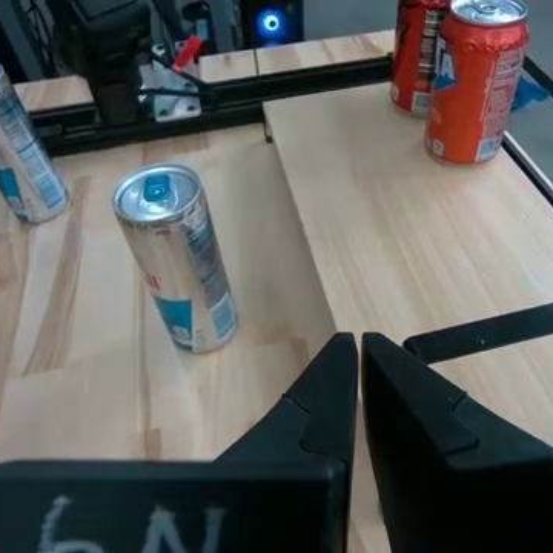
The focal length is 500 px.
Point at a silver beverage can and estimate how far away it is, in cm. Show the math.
Location: (160, 198)
Endpoints: (143, 271), (216, 244)
Apparent span = √((216 − 143)² + (271 − 244)²) = 78 px
Physical span ≈ 4.7 cm
Distance = focal length × physical span / apparent span = 500 × 4.7 / 78 = 30.1 cm
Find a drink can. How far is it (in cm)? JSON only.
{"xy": [417, 86], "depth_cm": 45.3}
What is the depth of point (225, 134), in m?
0.559
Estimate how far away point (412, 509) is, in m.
0.070
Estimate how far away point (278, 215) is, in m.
0.465
